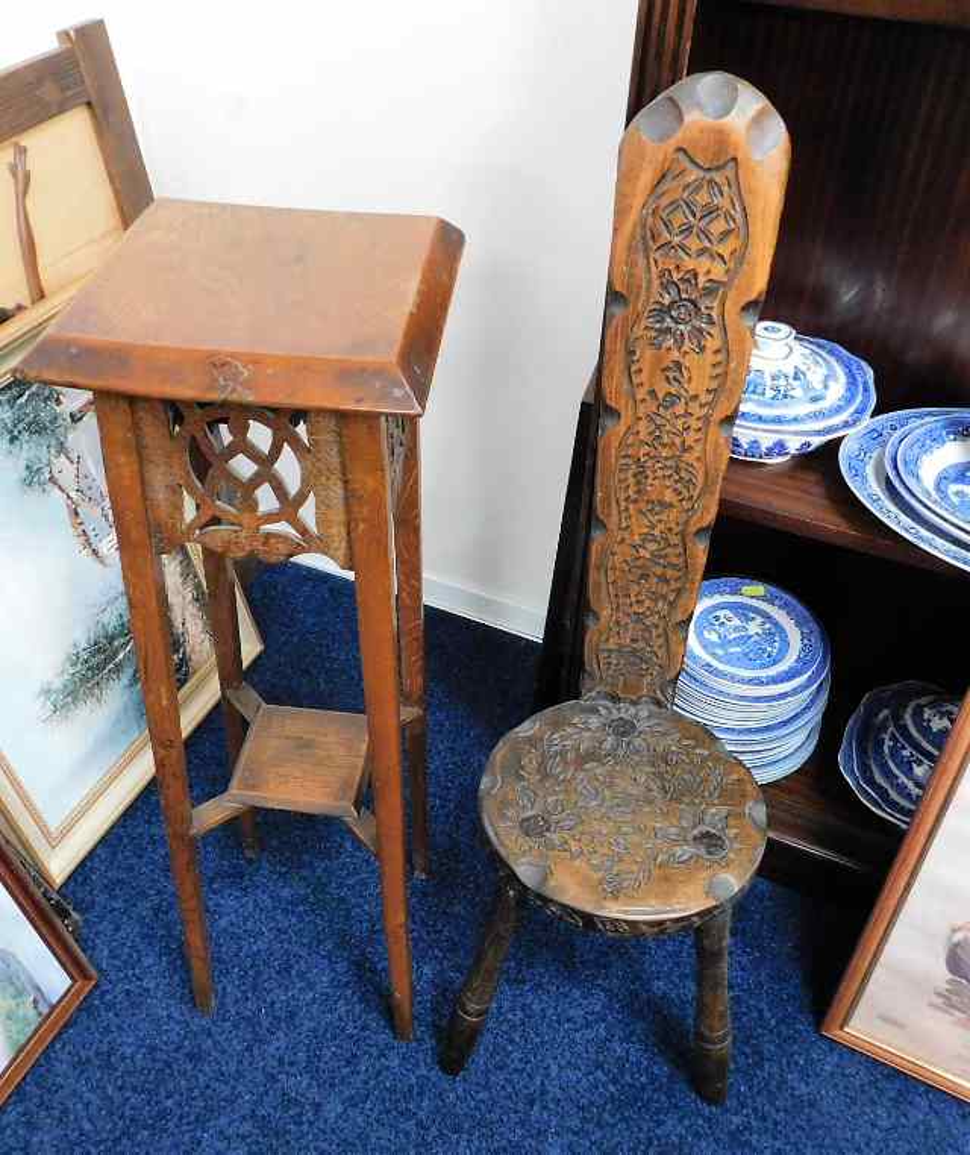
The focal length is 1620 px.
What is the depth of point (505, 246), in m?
2.094
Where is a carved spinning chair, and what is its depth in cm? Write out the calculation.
Position in the image: (661, 475)
Edge pixels: (699, 1089), (714, 73)
Span in the image = √((714 - 699)² + (1089 - 73)²) = 1016 px
True span ≈ 107.1 cm
Depth = focal length · true span / span in the image = 1620 · 107.1 / 1016 = 170.8 cm
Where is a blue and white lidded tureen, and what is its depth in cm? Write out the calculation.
Position in the image: (799, 394)
Edge pixels: (731, 441), (855, 356)
Span in the image = √((855 - 731)² + (441 - 356)²) = 150 px
True span ≈ 16.6 cm
Depth = focal length · true span / span in the image = 1620 · 16.6 / 150 = 179.3 cm
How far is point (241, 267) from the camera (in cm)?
155.3
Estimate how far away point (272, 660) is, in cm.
247.9
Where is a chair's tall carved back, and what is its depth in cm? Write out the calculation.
Position in the image: (675, 364)
Edge pixels: (625, 696), (720, 73)
Span in the image = √((720 - 625)² + (696 - 73)²) = 630 px
True span ≈ 62.5 cm
Depth = focal length · true span / span in the image = 1620 · 62.5 / 630 = 160.7 cm
